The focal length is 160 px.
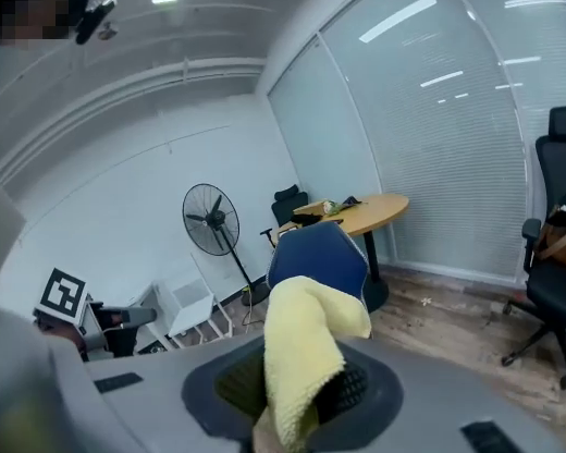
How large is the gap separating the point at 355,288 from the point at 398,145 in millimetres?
1078

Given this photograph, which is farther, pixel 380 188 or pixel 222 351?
pixel 380 188

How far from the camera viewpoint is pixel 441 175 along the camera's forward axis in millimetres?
805

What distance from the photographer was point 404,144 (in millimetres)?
946

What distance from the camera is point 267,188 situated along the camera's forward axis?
7.257 ft

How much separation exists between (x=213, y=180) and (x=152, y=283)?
1358mm

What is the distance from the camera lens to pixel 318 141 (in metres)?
1.643

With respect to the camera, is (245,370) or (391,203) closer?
(245,370)

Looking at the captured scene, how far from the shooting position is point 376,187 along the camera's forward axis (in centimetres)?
129.3

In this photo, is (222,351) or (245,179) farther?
(245,179)

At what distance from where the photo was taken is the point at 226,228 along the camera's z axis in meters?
1.721

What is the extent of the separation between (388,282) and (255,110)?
2.668 m

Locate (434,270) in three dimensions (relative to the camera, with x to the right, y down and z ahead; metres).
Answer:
(1.264, 0.342, 1.009)

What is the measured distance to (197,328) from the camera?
1.366 meters

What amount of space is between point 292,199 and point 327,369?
2.167 meters

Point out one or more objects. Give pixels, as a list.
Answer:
- yellow cloth [299, 353]

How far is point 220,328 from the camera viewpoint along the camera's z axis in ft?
4.980

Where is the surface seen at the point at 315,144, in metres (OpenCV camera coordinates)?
(0.337, -0.908, 1.702)
